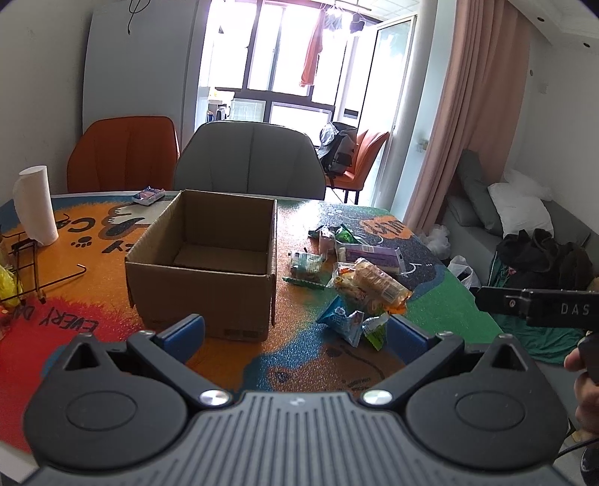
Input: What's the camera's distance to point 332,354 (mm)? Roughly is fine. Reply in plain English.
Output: Approximately 320 millimeters.
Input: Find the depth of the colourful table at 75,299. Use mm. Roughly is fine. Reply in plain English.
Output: Roughly 295 millimeters from the viewpoint.
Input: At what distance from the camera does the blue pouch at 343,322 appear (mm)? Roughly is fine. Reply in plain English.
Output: The depth is 337 millimeters.
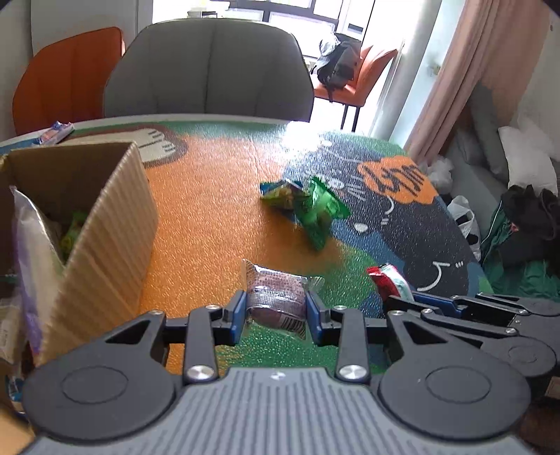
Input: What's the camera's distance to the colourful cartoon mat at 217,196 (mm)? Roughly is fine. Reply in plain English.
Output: Approximately 275 millimeters.
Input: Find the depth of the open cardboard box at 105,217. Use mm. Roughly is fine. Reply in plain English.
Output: Roughly 114 millimeters from the viewpoint.
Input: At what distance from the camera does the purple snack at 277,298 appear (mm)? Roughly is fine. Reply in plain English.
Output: The depth is 141 millimeters.
